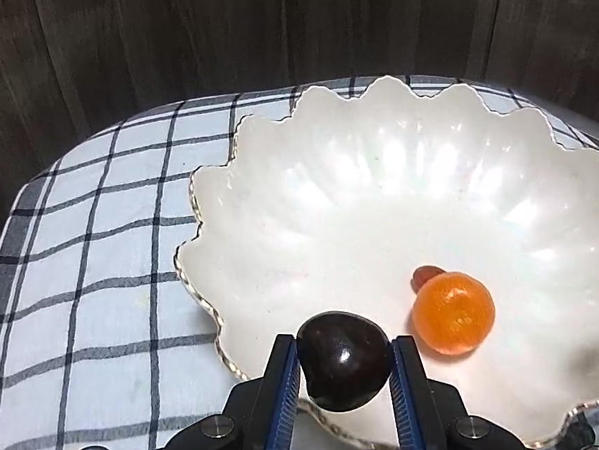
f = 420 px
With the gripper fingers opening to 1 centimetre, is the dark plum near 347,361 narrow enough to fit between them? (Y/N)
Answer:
N
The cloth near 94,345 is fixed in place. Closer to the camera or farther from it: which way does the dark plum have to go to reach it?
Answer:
farther
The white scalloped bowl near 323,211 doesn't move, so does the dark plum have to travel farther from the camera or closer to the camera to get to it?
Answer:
farther
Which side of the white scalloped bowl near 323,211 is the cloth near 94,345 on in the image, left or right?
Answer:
left
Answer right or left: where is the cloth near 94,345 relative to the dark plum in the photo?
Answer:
left
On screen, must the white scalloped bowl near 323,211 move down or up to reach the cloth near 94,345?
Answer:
down
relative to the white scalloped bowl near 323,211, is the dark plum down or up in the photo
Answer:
down
